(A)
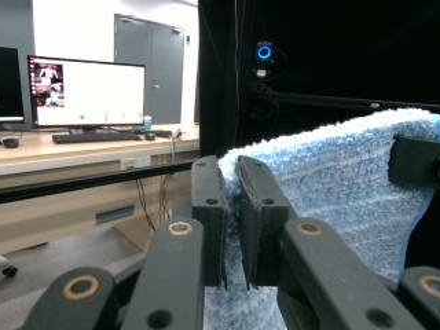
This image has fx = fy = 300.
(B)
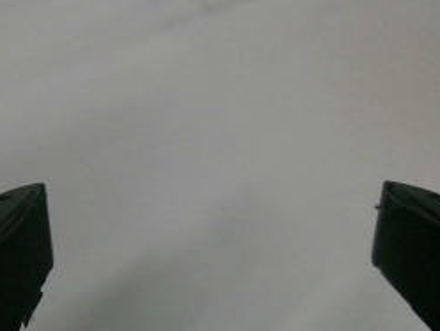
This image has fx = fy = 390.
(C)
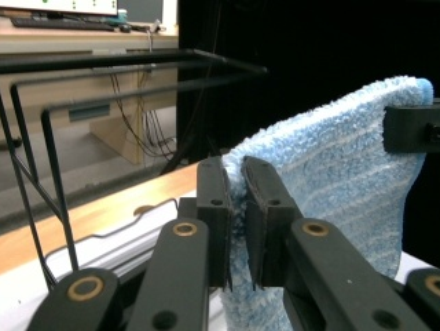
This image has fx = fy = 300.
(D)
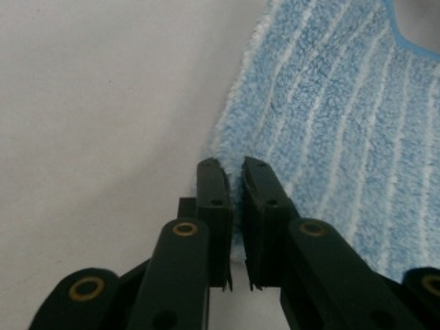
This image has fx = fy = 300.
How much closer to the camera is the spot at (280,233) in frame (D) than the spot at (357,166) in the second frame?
0.11 metres

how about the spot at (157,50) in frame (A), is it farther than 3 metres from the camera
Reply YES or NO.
YES

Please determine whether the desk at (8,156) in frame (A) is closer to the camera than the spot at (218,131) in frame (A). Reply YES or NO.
YES

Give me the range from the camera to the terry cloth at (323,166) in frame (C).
0.15 metres

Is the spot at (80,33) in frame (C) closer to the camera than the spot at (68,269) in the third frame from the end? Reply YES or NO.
NO

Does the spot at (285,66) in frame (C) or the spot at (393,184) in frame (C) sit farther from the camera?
the spot at (285,66) in frame (C)

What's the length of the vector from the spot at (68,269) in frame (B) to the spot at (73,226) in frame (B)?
0.02 metres

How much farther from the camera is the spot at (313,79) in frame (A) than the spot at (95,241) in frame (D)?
1.18 metres

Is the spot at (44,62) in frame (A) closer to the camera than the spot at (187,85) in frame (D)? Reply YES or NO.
NO

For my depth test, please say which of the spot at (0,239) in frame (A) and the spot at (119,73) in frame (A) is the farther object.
the spot at (119,73) in frame (A)

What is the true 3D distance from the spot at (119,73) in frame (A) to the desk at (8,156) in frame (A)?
0.77 metres

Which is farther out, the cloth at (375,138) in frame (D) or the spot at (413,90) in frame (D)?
the spot at (413,90) in frame (D)

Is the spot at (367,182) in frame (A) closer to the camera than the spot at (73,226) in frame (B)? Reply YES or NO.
NO

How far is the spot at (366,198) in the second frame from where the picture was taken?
0.18 metres

